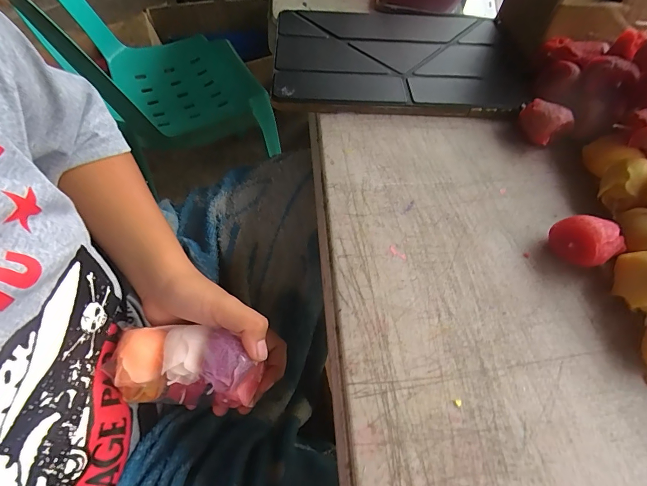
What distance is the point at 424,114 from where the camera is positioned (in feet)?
1.128

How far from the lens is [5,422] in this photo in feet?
0.594

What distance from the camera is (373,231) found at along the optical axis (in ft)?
0.887

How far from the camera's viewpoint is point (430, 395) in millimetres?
209

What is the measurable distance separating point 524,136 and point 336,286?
0.249 metres

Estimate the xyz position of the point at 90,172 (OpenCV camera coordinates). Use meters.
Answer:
(-0.199, -0.061, 0.296)

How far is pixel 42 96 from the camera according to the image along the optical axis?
9.90 inches

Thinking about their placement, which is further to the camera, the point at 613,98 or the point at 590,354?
the point at 613,98

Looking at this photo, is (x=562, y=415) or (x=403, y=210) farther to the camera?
(x=403, y=210)

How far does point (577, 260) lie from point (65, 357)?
1.170 ft

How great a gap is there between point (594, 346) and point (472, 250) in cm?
9.8

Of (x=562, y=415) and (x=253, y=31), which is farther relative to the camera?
(x=253, y=31)

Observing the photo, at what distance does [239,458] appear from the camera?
30.2 cm

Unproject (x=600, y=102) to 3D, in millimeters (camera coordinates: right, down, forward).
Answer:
(260, -132, 324)

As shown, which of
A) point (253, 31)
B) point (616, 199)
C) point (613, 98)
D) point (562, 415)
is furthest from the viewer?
point (253, 31)

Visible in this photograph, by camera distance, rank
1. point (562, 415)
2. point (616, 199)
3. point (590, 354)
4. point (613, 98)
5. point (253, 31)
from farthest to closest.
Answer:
point (253, 31) → point (613, 98) → point (616, 199) → point (590, 354) → point (562, 415)

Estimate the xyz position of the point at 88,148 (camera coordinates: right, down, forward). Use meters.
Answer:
(-0.206, -0.083, 0.303)

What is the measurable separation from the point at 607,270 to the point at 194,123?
828 mm

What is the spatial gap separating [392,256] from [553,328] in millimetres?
118

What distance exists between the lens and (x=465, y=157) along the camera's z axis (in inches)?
12.65

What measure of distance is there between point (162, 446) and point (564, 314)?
340 millimetres

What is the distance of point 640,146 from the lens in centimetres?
29.6

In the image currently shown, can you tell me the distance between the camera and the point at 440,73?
375 millimetres
